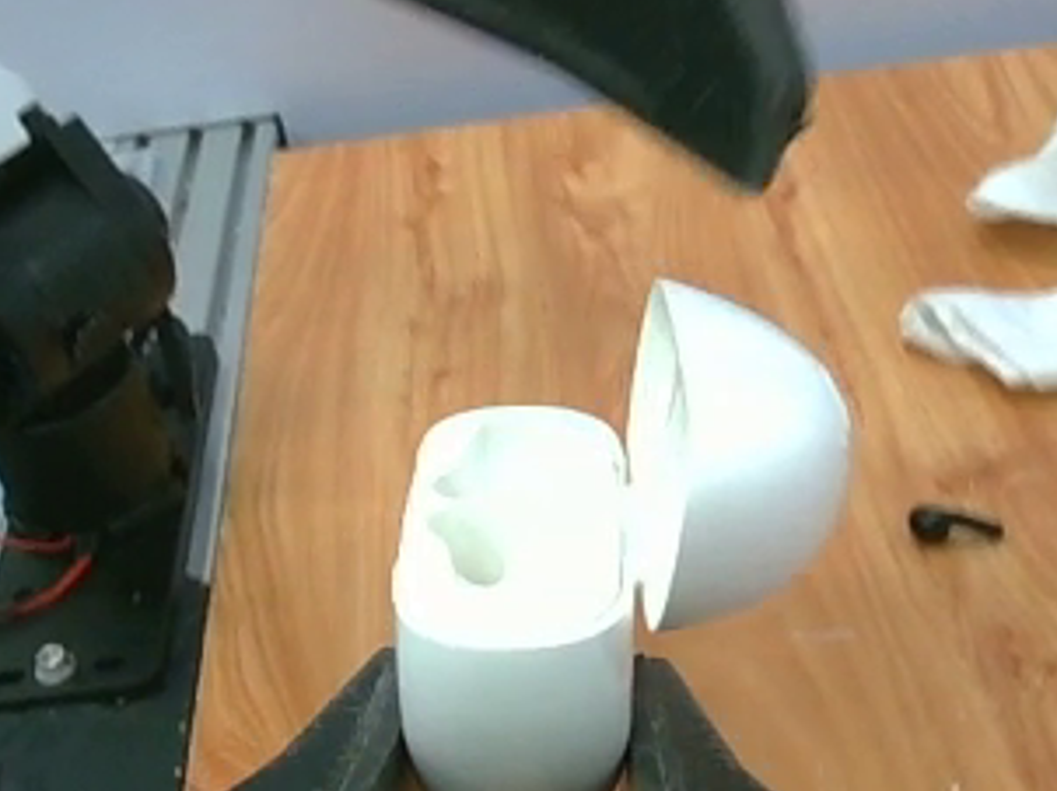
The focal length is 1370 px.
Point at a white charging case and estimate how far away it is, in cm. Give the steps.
Pixel: (537, 519)
Edges: (406, 746), (766, 322)
Apparent span = √((766 − 406)² + (746 − 322)²) = 556 px
Physical span ≈ 4.8 cm
Depth = focal length × physical span ÷ apparent span = 1370 × 4.8 ÷ 556 = 11.8 cm
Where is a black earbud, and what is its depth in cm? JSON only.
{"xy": [932, 526], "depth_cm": 47.4}
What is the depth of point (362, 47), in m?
0.73
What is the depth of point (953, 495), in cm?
49.4
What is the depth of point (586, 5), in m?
0.13
